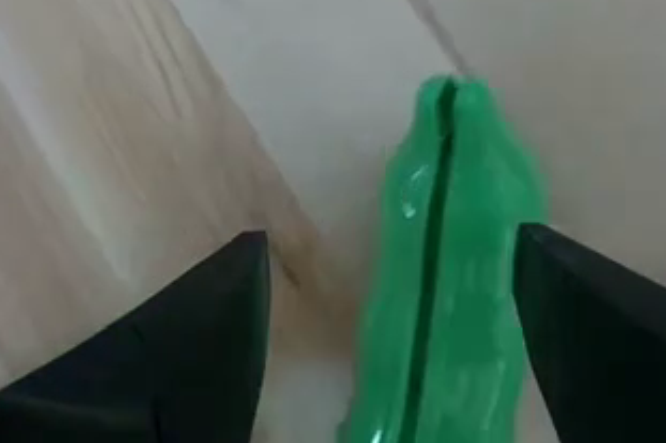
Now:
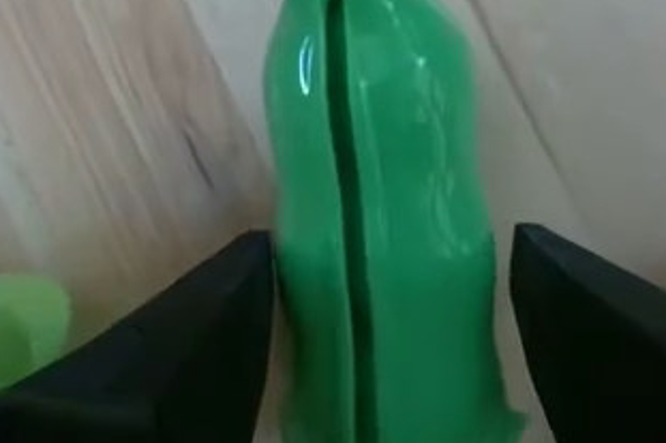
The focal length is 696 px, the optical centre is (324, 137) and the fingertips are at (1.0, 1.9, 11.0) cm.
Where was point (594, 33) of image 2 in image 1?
[589, 116]
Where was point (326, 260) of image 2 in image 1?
[399, 345]
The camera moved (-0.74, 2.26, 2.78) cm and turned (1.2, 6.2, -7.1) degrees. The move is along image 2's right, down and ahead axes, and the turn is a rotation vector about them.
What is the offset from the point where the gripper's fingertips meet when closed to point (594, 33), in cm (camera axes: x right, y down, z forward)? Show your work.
Match in image 1: (589, 116)
Lens distortion: small
With the camera's turn undone = (589, 116) rotated by (-1.2, -6.2, 7.1) degrees = (506, 158)
Shift in y = 158 − 33 = 125 px
Pixels from centre = 158 − 137 = 21 px
Depth = (focal length × move down − pixels from centre × move ahead) ÷ shift = (696 × 2.26 − 21 × 2.78) ÷ 125 = (1572.96 − 58.38) ÷ 125 = 1514.58 ÷ 125 = 12.1 cm
Right of the camera = (x − centre x) × depth ÷ focal length = (594 − 324) × 12.1 ÷ 696 = 4.7 cm
Down from the camera = (y − centre y) × depth ÷ focal length = (33 − 137) × 12.1 ÷ 696 = -1.8 cm
From the fingertips = (right, down, depth) − fingertips = (4.7, -1.8, 12.1) − (1.0, 1.9, 11.0) = (3.7, -3.7, 1.1) cm
Would the fingertips close on that exact spot? no
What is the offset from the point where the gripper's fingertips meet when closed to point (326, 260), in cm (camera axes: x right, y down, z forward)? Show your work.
Match in image 1: (399, 345)
Lens distortion: small
With the camera's turn undone = (399, 345) rotated by (-1.2, -6.2, 7.1) degrees = (297, 363)
Shift in y = 363 − 260 = 103 px
Pixels from centre = 363 − 137 = 226 px
Depth = (focal length × move down − pixels from centre × move ahead) ÷ shift = (696 × 2.26 − 226 × 2.78) ÷ 103 = (1572.96 − 628.28) ÷ 103 = 944.68 ÷ 103 = 9.2 cm
Right of the camera = (x − centre x) × depth ÷ focal length = (326 − 324) × 9.2 ÷ 696 = 0.0 cm
Down from the camera = (y − centre y) × depth ÷ focal length = (260 − 137) × 9.2 ÷ 696 = 1.6 cm
From the fingertips = (right, down, depth) − fingertips = (0.0, 1.6, 9.2) − (1.0, 1.9, 11.0) = (-1.0, -0.3, -1.8) cm
Would the fingertips close on that exact spot? yes
